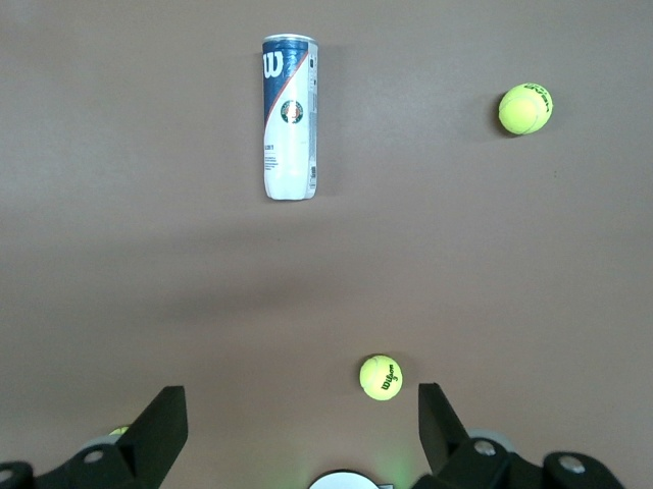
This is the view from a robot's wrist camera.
Seen from the camera, point (37, 260) lies at a depth of 25.1 inches.
Seen from the camera, the tennis can located at (290, 117) lies at a depth of 20.3 inches.
Seen from the camera, point (61, 414) lies at a depth of 27.6 inches.
Seen from the camera, point (256, 308) lies at a depth of 25.6 inches.
Seen from the camera, point (442, 183) lies at a depth of 23.6 inches.
Seen from the camera, point (307, 180) lies at a depth of 21.4 inches.
